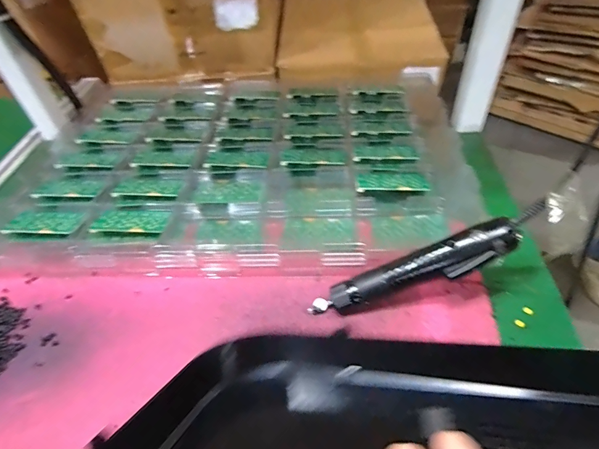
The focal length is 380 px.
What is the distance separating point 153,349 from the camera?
1.312 feet

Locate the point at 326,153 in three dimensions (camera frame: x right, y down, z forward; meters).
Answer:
(0.042, -0.110, 0.583)

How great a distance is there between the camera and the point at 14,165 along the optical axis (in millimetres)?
687

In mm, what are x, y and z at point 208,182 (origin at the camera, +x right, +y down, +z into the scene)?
(-133, -61, 556)

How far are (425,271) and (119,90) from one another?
67.8 centimetres

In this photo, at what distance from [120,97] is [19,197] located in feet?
0.959

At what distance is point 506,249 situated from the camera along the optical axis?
14.38 inches

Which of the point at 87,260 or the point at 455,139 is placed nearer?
the point at 87,260

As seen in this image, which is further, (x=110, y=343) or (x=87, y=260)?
(x=87, y=260)

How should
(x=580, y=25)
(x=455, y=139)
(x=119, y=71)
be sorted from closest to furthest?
(x=455, y=139)
(x=119, y=71)
(x=580, y=25)

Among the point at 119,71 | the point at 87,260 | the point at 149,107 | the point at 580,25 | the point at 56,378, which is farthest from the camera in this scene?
the point at 580,25

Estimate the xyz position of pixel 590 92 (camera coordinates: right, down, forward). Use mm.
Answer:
(1242, -564, 1570)

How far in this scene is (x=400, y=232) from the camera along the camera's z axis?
0.479 meters

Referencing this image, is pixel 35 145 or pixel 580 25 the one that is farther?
pixel 580 25

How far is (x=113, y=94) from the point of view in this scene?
2.436 feet

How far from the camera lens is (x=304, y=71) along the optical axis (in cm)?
113.2

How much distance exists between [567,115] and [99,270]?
76.94 inches

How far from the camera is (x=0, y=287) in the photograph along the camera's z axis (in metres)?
0.473

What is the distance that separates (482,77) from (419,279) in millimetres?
378

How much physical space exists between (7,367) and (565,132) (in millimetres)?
2075

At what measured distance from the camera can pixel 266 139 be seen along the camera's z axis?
0.607 meters

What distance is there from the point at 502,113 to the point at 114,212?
6.205 feet

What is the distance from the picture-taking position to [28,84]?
692 millimetres
